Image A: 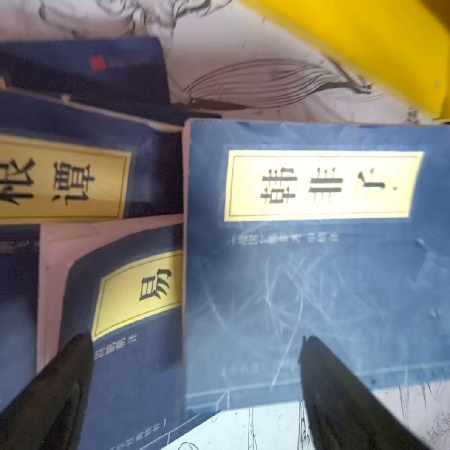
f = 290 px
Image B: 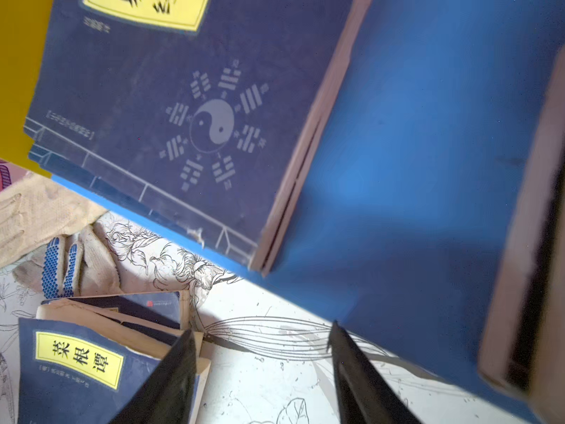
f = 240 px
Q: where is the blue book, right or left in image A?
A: Right.
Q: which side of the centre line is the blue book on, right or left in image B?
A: Left.
